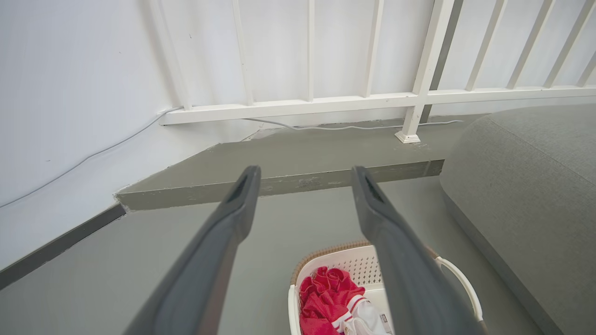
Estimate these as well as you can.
how far away is the white railing @ column 422, row 70 from the camera in this shot
Reply in plain English. Looks like 74.3 cm.
If I'm looking through this camera, how far away is pixel column 187, row 181? Reply in plain English. 70.2 cm from the camera.
Need depth of the basket @ column 354, row 265 from the camera. Reply in plain English. It's 46.5 cm away.
i need the depth for pixel column 355, row 130
Reply in plain English. The depth is 94.9 cm.
